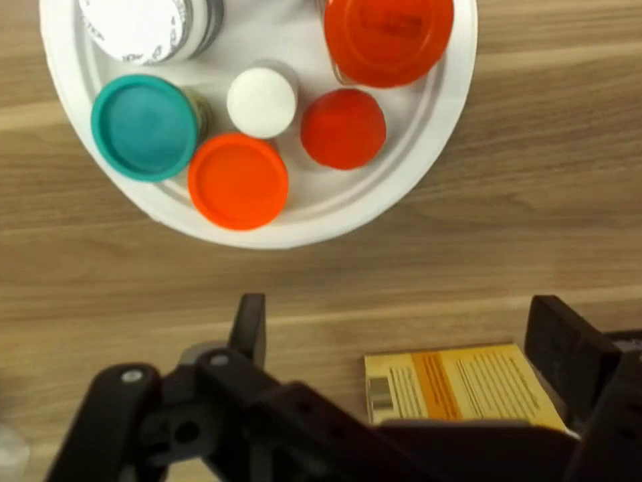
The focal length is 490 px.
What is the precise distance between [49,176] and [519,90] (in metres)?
0.282

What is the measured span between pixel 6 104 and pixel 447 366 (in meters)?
0.323

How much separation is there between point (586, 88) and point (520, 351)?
0.584 ft

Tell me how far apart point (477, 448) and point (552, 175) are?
254mm

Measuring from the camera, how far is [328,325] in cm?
35.2

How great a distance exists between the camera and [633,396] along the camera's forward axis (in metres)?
0.096

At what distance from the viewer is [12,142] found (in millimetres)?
287

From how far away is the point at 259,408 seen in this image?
3.57 inches

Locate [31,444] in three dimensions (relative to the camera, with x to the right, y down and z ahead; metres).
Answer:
(-0.240, 0.169, 0.398)

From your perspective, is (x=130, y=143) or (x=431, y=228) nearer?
(x=130, y=143)

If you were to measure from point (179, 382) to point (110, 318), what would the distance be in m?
0.260

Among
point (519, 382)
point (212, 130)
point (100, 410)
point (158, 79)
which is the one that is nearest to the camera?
point (100, 410)

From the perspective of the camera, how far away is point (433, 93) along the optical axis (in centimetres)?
26.5

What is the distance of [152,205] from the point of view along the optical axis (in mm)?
285

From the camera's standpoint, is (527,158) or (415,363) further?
(415,363)

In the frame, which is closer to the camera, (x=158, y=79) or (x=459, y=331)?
(x=158, y=79)

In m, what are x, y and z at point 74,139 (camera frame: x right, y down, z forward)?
(-0.146, -0.060, 0.287)

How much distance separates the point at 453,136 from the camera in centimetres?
29.2

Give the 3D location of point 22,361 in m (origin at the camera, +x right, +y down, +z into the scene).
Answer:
(-0.223, 0.090, 0.360)

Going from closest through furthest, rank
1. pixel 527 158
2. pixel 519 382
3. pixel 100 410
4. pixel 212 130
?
pixel 100 410, pixel 212 130, pixel 527 158, pixel 519 382

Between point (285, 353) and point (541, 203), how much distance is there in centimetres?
20.3

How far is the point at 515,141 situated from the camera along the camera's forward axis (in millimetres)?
294

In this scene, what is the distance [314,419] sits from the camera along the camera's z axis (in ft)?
0.288
